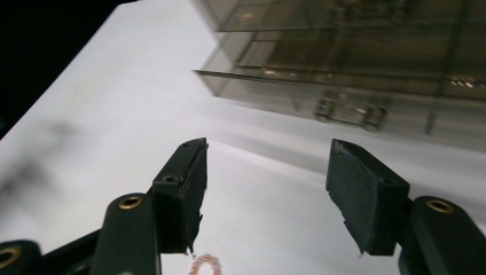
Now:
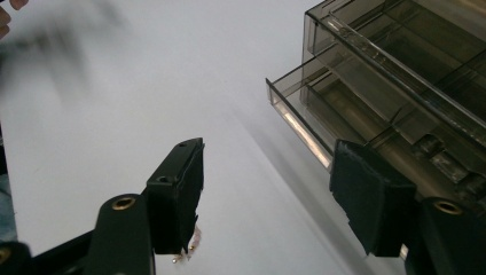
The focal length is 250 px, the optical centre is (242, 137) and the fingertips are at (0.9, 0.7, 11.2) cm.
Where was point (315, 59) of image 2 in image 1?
[231, 33]
